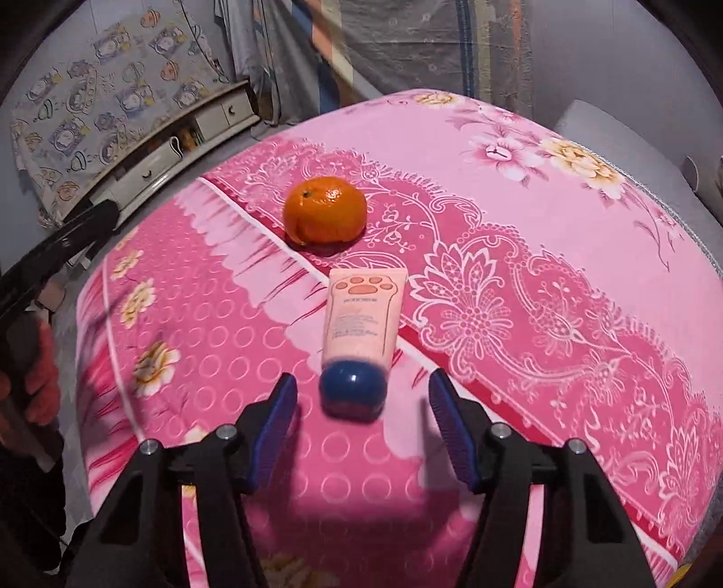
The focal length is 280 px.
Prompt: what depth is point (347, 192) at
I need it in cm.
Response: 18.8 cm

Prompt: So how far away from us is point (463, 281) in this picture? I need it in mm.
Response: 170 mm

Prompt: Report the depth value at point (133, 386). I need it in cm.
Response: 15.4 cm

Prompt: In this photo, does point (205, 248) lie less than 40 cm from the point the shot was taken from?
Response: Yes

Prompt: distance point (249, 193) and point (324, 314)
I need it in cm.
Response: 18.1 cm

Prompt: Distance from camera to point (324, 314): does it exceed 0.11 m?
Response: Yes

